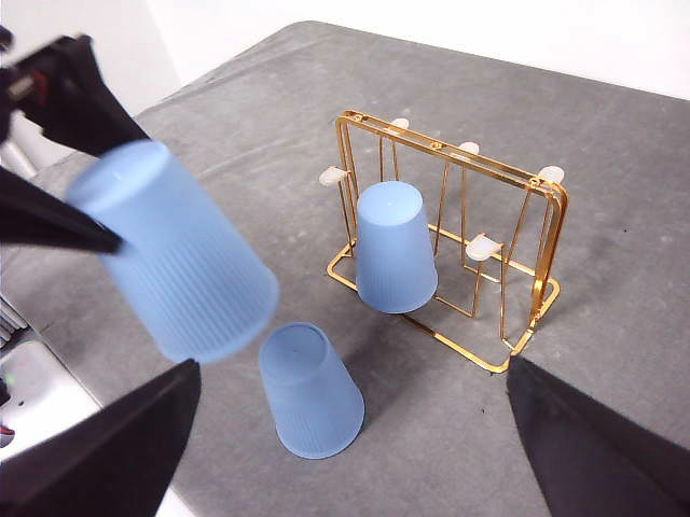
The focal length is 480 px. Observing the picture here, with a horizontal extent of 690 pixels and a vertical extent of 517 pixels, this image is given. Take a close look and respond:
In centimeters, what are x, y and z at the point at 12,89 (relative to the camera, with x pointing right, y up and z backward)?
(-17.0, 8.3, -24.1)

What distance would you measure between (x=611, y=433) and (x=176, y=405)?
3.40 inches

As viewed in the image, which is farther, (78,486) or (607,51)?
(607,51)

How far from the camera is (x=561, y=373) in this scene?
44.4 centimetres

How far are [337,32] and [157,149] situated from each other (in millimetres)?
850

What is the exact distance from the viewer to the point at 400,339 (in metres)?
0.491

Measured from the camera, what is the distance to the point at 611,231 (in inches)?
21.44

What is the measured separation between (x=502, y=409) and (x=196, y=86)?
0.792 m

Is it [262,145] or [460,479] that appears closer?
[460,479]

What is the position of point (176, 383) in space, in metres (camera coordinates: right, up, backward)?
(-0.039, -0.028, -0.107)

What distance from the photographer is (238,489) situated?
0.417 meters

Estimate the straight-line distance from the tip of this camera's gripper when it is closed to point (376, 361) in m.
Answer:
0.364

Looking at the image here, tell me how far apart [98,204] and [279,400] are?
208 millimetres

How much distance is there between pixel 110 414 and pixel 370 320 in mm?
427

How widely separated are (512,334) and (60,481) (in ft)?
1.486

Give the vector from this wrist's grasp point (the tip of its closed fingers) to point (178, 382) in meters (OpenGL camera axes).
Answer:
(-0.040, 0.002, 0.015)

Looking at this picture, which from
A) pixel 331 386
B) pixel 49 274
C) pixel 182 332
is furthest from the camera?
pixel 49 274

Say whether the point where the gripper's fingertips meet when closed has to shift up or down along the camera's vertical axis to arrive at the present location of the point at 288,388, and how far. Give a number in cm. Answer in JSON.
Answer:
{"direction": "down", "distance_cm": 6.6}

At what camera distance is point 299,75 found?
0.888m

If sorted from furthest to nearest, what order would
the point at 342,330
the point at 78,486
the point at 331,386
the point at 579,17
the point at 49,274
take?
1. the point at 579,17
2. the point at 49,274
3. the point at 342,330
4. the point at 331,386
5. the point at 78,486

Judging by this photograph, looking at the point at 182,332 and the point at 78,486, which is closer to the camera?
the point at 78,486

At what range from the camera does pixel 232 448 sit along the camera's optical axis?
17.42 inches

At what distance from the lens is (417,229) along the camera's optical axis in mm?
408

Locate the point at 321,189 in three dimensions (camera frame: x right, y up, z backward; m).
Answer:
(-0.044, 0.094, -0.671)

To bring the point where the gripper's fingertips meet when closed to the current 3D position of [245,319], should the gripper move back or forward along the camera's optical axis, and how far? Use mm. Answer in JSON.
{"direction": "forward", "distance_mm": 134}

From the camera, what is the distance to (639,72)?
2.306 feet

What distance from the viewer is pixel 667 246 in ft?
1.704
